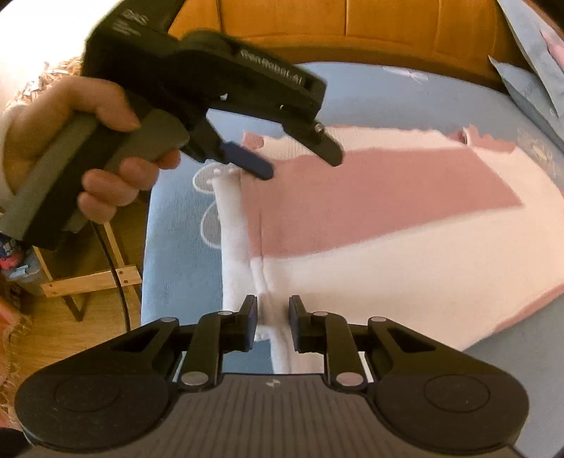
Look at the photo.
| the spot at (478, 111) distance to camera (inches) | 15.5 |
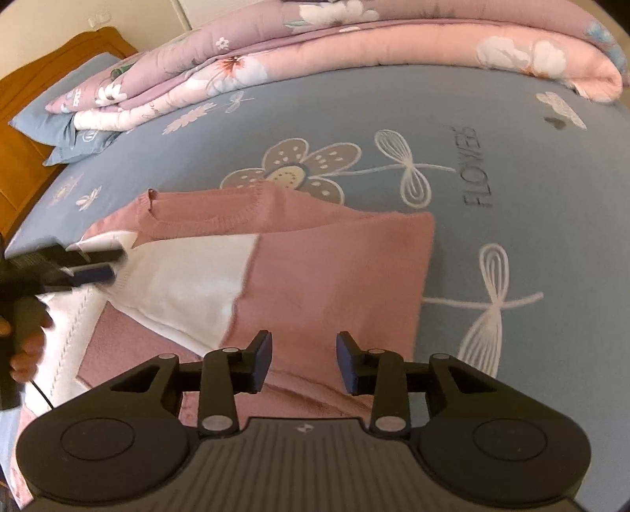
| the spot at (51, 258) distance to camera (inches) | 6.1 |
